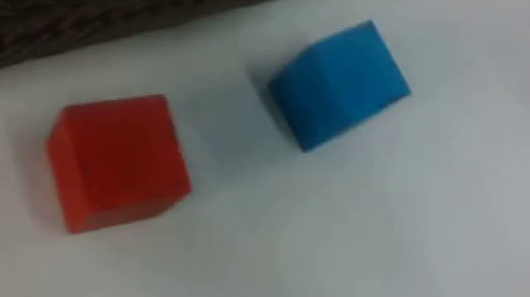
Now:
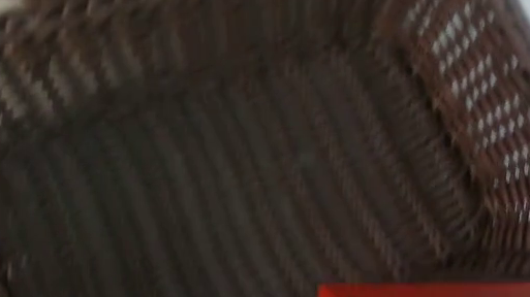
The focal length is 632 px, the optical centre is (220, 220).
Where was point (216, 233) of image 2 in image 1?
out of view
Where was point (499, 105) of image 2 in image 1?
out of view
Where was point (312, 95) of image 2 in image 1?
out of view
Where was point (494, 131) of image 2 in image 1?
out of view
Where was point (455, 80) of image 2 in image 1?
out of view
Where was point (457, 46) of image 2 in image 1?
out of view
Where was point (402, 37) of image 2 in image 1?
out of view
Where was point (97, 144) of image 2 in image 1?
out of view
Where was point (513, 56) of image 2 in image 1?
out of view
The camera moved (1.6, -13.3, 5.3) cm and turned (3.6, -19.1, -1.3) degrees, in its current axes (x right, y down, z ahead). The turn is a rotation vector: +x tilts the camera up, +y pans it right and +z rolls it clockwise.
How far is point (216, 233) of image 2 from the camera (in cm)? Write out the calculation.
Match in image 1: out of view, so can't triangulate
Depth by eye ~ 30.0 cm
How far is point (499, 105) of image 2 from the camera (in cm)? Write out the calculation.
Match in image 1: out of view, so can't triangulate
Depth by eye ~ 29.9 cm
